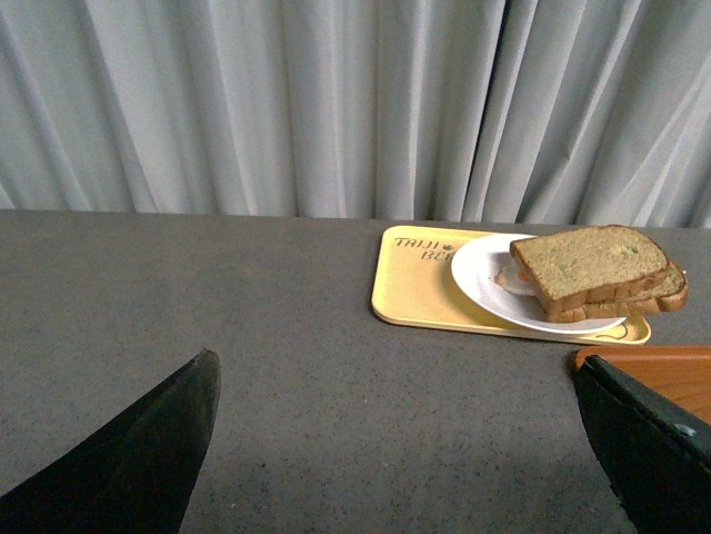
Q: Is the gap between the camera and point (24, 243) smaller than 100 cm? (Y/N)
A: Y
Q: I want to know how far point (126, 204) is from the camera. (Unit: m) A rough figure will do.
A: around 0.74 m
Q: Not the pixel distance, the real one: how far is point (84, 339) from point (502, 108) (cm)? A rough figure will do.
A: around 59 cm
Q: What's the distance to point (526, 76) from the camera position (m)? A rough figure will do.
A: around 0.58 m
